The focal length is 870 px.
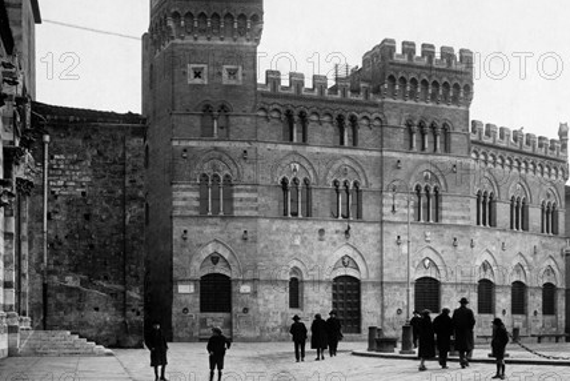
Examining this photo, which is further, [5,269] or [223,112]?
[223,112]

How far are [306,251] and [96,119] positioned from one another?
38.9ft

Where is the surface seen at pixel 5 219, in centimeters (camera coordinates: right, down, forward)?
(-745, 77, 2326)

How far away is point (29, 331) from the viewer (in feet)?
82.6

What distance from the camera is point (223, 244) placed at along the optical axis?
122 ft

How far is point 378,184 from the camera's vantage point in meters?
40.2

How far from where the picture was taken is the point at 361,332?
39.0 m

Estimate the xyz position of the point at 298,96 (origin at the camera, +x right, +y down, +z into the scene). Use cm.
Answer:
(63, -422, 3919)

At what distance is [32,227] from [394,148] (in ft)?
59.2

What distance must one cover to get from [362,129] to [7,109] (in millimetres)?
21630

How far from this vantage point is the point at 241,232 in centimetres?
3734

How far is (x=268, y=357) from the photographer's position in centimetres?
2623

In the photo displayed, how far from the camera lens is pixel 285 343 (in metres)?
36.2

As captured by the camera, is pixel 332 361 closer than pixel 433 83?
Yes

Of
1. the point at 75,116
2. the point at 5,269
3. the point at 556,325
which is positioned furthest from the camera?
the point at 556,325

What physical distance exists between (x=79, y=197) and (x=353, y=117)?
14651 mm

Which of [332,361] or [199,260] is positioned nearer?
[332,361]

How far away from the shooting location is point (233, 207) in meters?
37.5

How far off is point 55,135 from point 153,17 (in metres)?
11.6

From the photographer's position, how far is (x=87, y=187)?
30711mm

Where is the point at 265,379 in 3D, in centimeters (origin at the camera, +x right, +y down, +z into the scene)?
(-41, 400, 1838)

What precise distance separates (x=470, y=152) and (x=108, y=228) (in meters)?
19.7

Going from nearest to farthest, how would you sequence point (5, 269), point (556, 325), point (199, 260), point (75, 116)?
point (5, 269) → point (75, 116) → point (199, 260) → point (556, 325)
